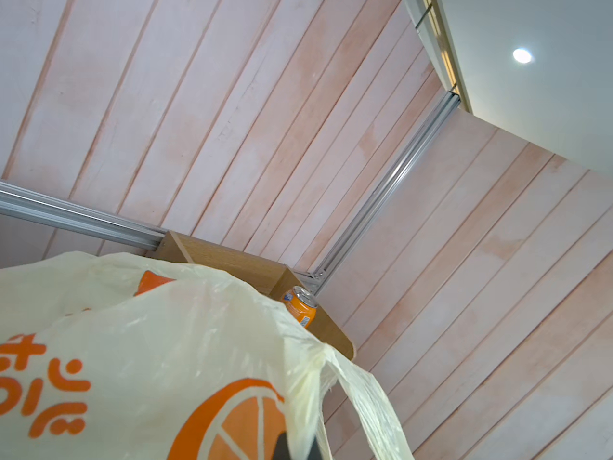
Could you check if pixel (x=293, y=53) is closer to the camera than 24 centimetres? No
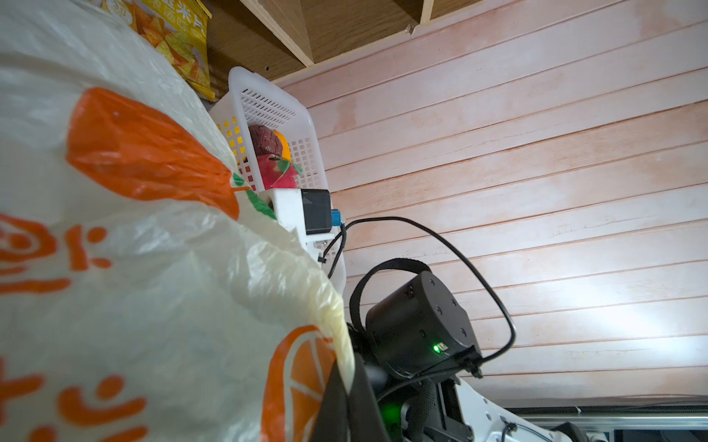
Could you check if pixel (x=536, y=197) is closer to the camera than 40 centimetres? No
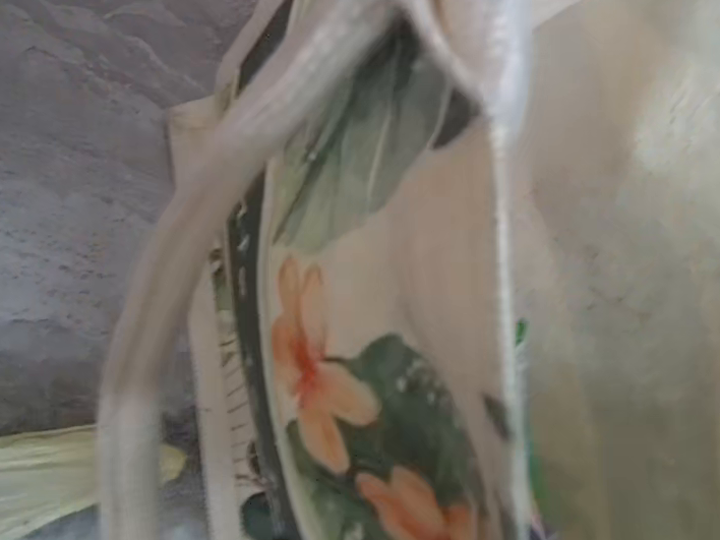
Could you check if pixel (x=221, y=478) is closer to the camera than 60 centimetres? Yes
